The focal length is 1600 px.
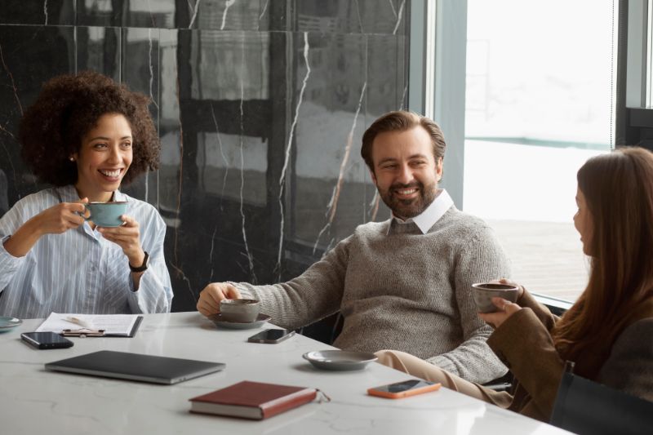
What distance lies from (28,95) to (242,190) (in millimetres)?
1210

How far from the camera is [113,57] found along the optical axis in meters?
6.85

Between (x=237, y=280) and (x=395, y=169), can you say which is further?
(x=237, y=280)

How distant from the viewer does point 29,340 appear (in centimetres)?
392

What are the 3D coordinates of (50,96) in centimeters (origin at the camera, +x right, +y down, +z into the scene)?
(-98, -43, 566)

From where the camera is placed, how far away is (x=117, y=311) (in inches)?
210

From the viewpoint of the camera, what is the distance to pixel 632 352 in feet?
10.9

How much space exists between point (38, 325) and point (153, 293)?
89 centimetres

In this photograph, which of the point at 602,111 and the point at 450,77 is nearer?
the point at 602,111

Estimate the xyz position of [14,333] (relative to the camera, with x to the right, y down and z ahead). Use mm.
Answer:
(-817, 303, 4190)

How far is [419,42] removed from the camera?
7890 millimetres

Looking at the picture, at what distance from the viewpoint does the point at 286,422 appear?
2.84 metres

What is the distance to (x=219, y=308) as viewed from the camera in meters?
4.62

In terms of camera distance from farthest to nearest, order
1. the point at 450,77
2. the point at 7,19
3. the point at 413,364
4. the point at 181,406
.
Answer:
the point at 450,77, the point at 7,19, the point at 413,364, the point at 181,406

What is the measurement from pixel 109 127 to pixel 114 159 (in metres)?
0.16

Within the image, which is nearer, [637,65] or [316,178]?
[637,65]

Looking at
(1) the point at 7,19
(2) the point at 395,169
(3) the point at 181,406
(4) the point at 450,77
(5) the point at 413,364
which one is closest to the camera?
(3) the point at 181,406

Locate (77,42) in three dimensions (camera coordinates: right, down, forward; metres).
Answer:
(-1.04, -0.73, 6.72)

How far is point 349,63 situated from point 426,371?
3516mm

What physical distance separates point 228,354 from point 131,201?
6.41ft

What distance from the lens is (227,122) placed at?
7.27 m

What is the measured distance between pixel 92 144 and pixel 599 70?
1899 mm

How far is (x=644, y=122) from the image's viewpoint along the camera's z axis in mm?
5414
